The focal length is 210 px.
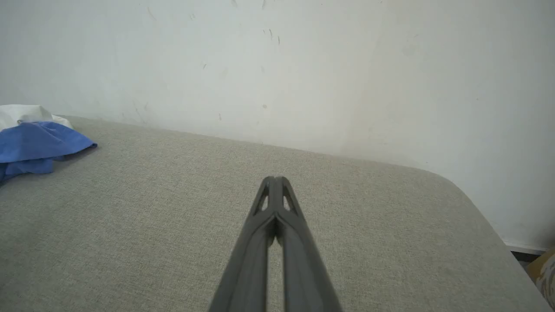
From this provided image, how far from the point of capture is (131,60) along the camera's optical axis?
0.55 m

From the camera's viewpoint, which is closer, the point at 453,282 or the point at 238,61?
the point at 453,282

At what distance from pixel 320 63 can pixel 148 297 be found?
0.48 metres

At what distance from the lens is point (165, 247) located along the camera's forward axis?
23.3 centimetres

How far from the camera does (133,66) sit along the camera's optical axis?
55.4 cm

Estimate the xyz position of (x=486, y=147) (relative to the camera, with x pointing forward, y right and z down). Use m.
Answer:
(0.497, 0.513, -0.019)

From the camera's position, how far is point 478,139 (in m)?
0.49

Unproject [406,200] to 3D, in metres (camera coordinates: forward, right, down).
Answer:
(0.342, 0.213, 0.073)

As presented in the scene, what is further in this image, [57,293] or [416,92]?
[416,92]

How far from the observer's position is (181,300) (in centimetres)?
19.5

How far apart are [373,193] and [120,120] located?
756mm

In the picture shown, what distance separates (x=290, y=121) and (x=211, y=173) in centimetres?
28.0

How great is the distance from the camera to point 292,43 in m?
0.45

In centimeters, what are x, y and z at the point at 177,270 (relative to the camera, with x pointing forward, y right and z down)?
(21.4, -10.0, 11.7)

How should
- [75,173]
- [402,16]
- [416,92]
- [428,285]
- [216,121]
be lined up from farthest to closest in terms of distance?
[216,121], [416,92], [402,16], [75,173], [428,285]

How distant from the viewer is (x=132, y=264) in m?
0.22

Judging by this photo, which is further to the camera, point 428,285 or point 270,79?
point 270,79

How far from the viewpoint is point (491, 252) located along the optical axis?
276 mm

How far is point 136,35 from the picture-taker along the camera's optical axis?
1.658ft

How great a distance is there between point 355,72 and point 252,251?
0.48 meters

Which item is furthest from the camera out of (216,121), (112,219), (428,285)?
(216,121)

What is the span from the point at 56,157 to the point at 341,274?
44.7 centimetres

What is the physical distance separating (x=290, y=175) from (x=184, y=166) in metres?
0.18
